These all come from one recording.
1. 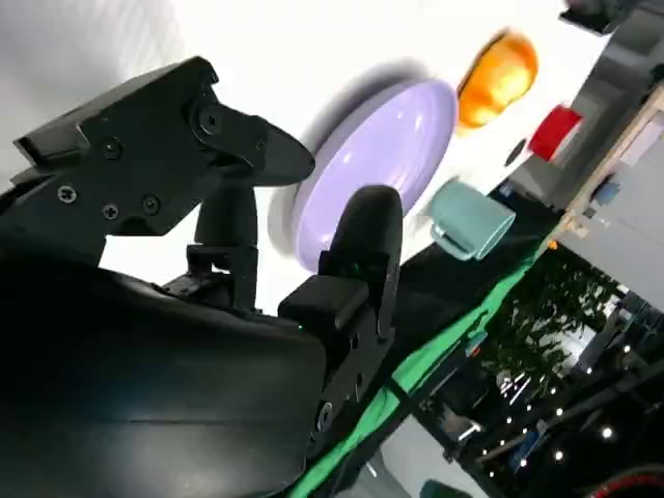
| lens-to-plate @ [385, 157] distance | 0.4 meters |
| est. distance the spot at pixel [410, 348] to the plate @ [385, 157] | 0.7 meters |
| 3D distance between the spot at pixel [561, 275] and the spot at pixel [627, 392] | 1.6 meters |
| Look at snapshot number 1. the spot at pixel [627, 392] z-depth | 4.5 meters |
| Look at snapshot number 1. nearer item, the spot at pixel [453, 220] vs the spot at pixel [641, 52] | The spot at pixel [453, 220] |
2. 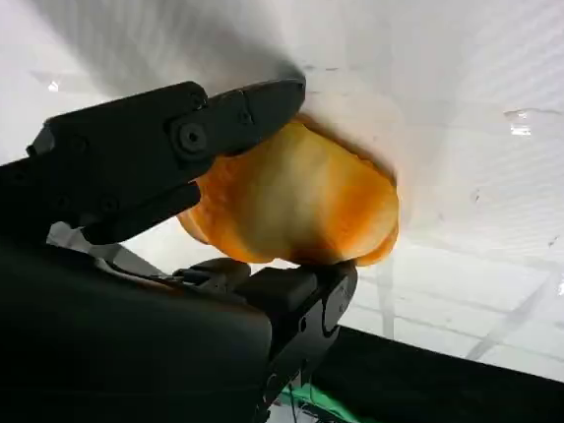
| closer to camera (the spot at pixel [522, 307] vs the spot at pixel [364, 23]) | The spot at pixel [364, 23] |
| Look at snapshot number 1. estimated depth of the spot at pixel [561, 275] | 4.4 meters |
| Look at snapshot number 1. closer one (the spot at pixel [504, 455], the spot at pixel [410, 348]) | The spot at pixel [410, 348] |
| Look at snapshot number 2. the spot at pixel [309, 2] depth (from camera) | 0.1 meters |
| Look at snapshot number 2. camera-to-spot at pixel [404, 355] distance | 0.7 meters |
